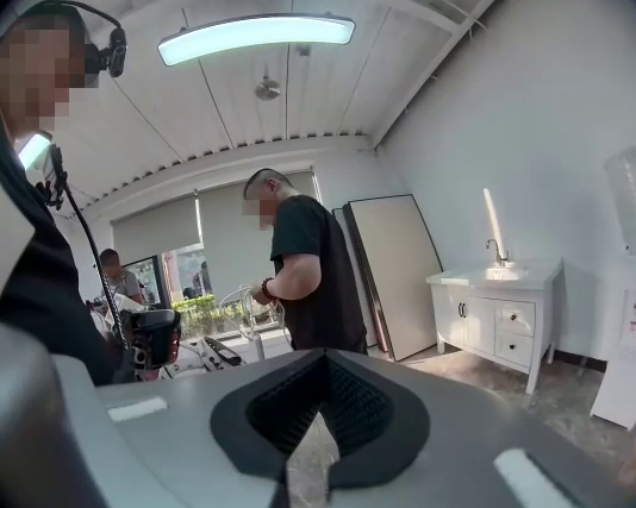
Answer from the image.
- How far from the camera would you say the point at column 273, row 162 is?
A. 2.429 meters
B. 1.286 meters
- A. 2.429 meters
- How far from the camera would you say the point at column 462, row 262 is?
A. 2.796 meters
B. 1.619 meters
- B. 1.619 meters
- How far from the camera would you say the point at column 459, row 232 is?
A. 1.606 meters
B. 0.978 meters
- A. 1.606 meters
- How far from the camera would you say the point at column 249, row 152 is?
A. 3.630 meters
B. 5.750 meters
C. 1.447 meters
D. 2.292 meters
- D. 2.292 meters
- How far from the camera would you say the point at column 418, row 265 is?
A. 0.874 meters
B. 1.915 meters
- B. 1.915 meters
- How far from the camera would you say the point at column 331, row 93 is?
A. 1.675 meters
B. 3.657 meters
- A. 1.675 meters
